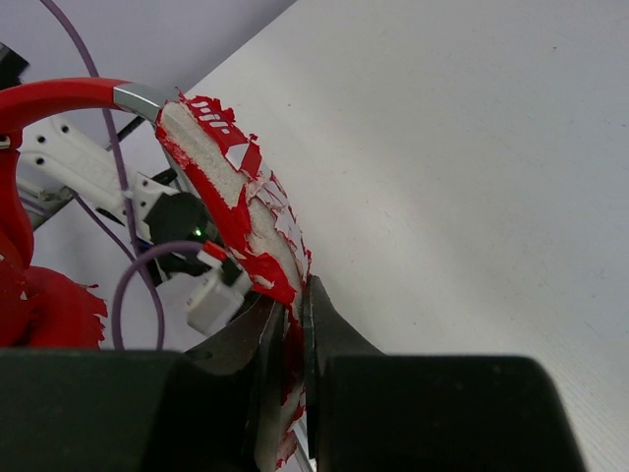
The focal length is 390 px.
Does the gap between the lens and the point at (48, 165) exceed 20 cm? Answer in JSON.
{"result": true}
So how far away from us is the point at (172, 298) in this picture? Answer in centimetres. Answer in JSON.
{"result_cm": 61.1}
What distance is the point at (605, 211) from the camera at? Answer in centimetres. Answer in JSON.
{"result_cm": 41.5}
In the actual world, the point at (605, 211) is how far from the point at (441, 300)? Answer in centimetres. Answer in JSON.
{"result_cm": 20.0}
Tell me the distance from the viewpoint to the point at (8, 330). Answer in centimetres. Answer in JSON.
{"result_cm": 14.6}
